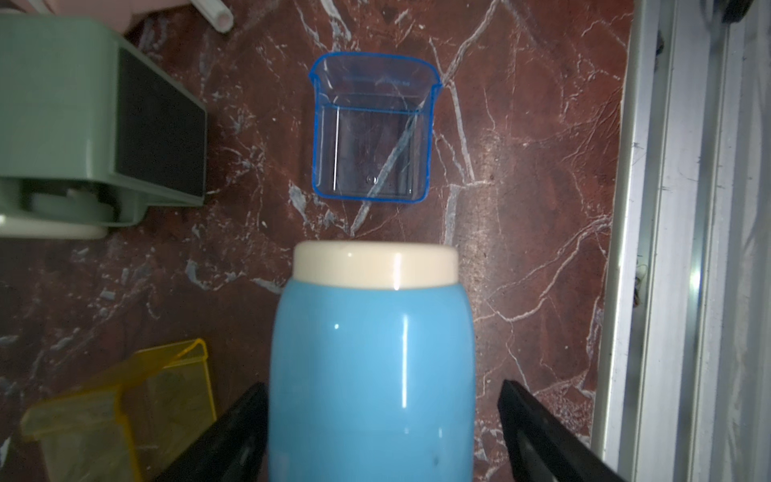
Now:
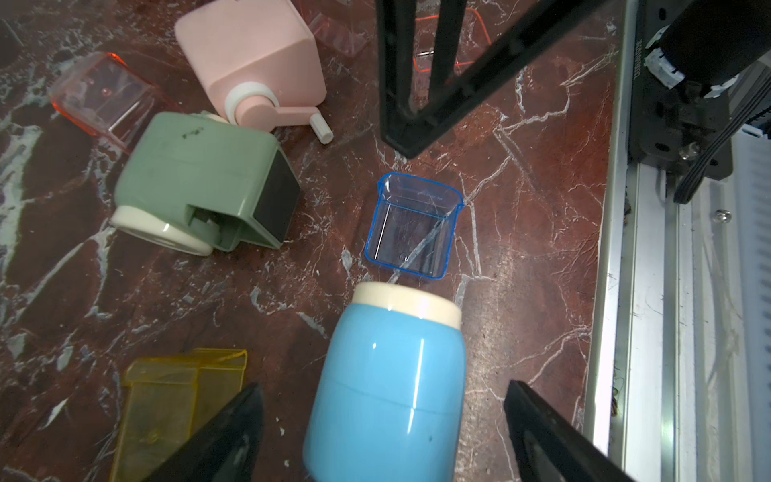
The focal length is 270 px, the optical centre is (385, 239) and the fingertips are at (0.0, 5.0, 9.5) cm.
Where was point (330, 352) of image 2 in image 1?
[272, 366]
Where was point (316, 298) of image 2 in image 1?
[270, 256]
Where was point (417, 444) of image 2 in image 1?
[419, 475]
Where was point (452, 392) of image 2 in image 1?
[459, 381]
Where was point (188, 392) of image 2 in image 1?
[116, 427]
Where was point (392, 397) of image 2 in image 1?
[373, 423]
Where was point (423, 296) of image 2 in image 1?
[396, 253]
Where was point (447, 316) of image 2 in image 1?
[437, 273]
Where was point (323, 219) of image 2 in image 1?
[252, 151]
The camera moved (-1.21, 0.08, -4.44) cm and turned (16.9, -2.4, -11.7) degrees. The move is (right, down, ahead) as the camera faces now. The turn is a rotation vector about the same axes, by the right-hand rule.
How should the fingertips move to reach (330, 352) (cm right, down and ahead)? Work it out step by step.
Match in image 1: (272, 366)
Lens distortion: small
Without the rotation = (272, 366) rotated by (-16.9, 2.4, 11.7) degrees = (228, 446)
Disparity in x = 228 − 330 = -102 px
Pixels from centre = 228 − 385 = -157 px
Depth = (focal length × move right − pixels from centre × move ahead) / disparity = (270 × (-1.21) − (-157) × (-4.44)) / (-102) = (-326.7 − 697.08) / (-102) = -1023.78 / (-102) = 10.0 cm
Right of the camera ≈ -2.0 cm
Down from the camera ≈ 3.9 cm
Offset = (right, down, depth) − fingertips = (-2.0, 3.9, 10.0) − (0.0, 5.0, 9.5) = (-2.0, -1.1, 0.5) cm
Between the fingers? maybe
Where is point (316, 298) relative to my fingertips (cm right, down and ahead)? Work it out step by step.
Match in image 1: (270, 256)
Lens distortion: small
Without the rotation = (270, 256) rotated by (-16.9, 2.4, 11.7) degrees = (268, 314)
Disparity in x = 268 − 316 = -48 px
Pixels from centre = 268 − 385 = -117 px
Depth = (focal length × move right − pixels from centre × move ahead) / disparity = (270 × (-1.21) − (-117) × (-4.44)) / (-48) = (-326.7 − 519.48) / (-48) = -846.18 / (-48) = 17.6 cm
Right of the camera ≈ -4.5 cm
Down from the camera ≈ 3.6 cm
Offset = (right, down, depth) − fingertips = (-4.5, 3.6, 17.6) − (0.0, 5.0, 9.5) = (-4.5, -1.4, 8.1) cm
Between the fingers? no
